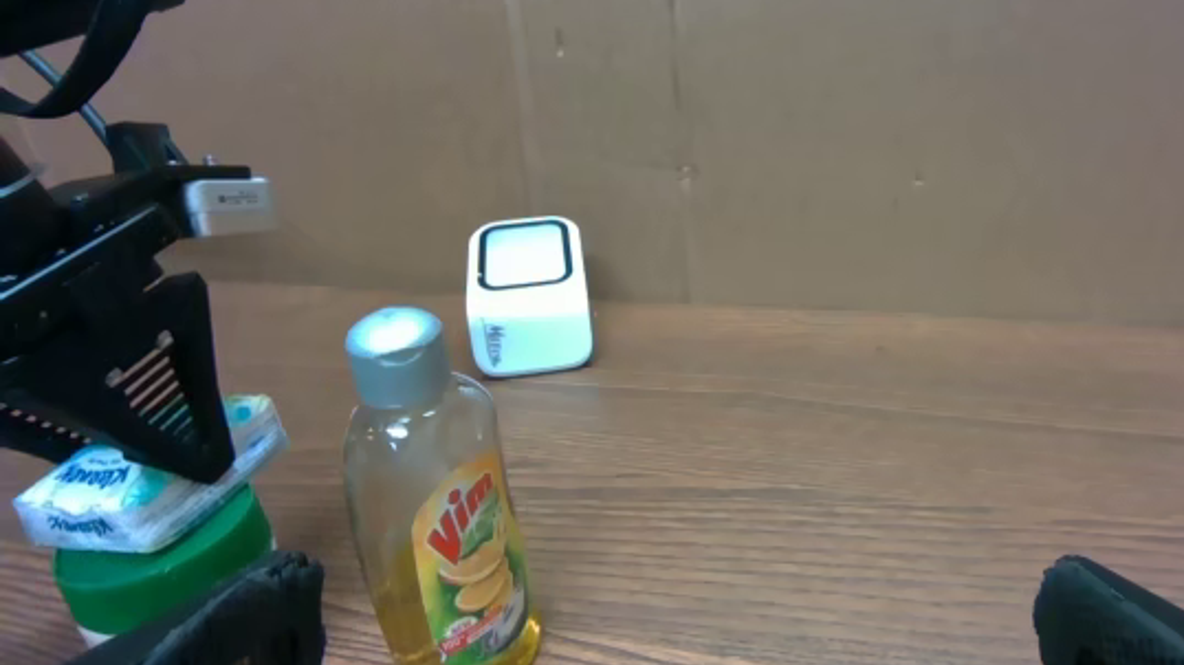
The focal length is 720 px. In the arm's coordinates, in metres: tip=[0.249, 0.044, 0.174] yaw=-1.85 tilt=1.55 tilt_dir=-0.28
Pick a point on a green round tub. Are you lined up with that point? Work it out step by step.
Green round tub: pixel (161, 573)
Going straight down, the gripper lands: below the image
Gap right in the image ~ -0.197 m
Gap up in the image ~ 0.119 m
Image right, in the arm's axes = (cos(yaw), sin(yaw)) = (cos(-1.85), sin(-1.85)) = (-0.276, -0.961)
Image up, in the arm's axes = (-sin(yaw), cos(yaw)) = (0.961, -0.276)
Move = gap right * image right + gap up * image up = -0.197 * (-0.276, -0.961) + 0.119 * (0.961, -0.276) = (0.169, 0.156) m
Target = tip + move = (0.249, 0.044) + (0.169, 0.156) = (0.418, 0.200) m
Distance to move = sqrt(0.169**2 + 0.156**2) = 0.230 m
Lined up (within 0.02 m)? 0.230 >= 0.02, so no
